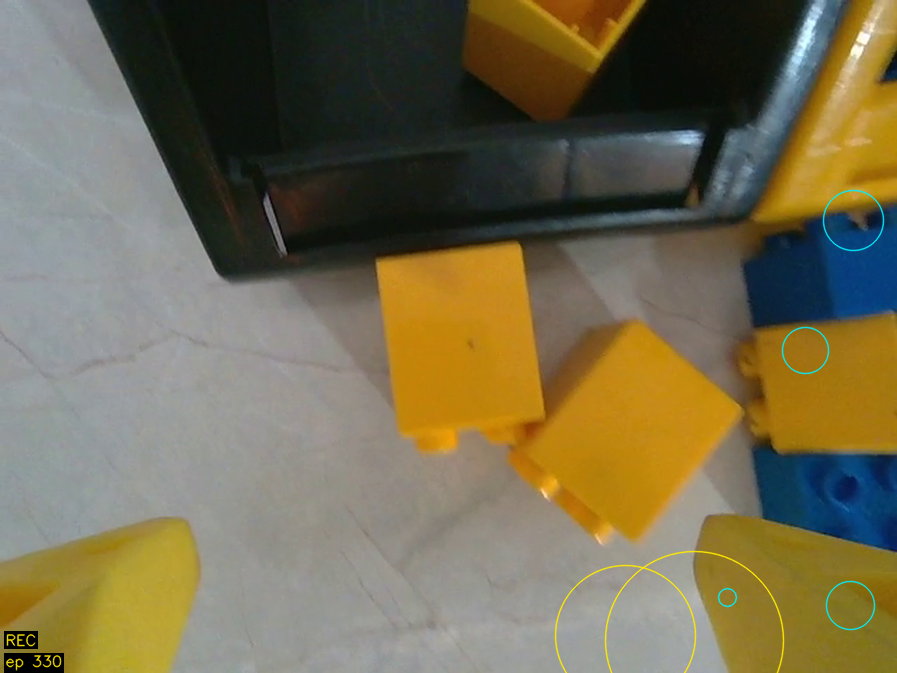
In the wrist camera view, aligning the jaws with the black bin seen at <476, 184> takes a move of 0.3 inches right and 2.0 inches up.
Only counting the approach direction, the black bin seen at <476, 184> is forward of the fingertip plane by 1.9 inches.
